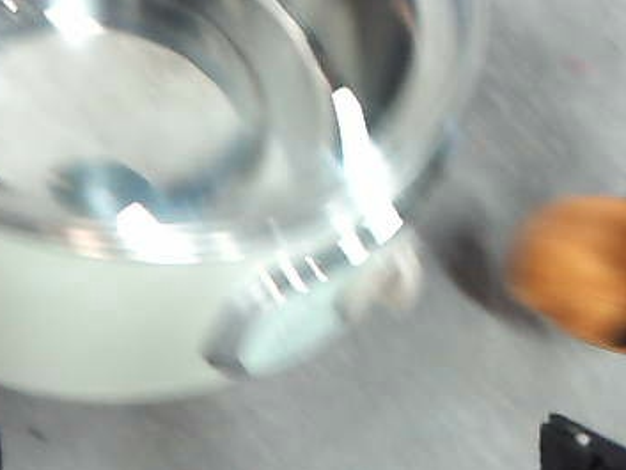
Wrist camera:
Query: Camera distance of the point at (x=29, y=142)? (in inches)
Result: 13.6 in
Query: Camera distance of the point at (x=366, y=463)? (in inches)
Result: 13.4 in
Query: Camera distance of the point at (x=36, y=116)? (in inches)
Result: 13.9 in
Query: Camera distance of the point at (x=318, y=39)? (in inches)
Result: 14.0 in
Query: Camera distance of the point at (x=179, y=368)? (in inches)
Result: 10.6 in
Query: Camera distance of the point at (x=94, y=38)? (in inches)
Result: 15.1 in
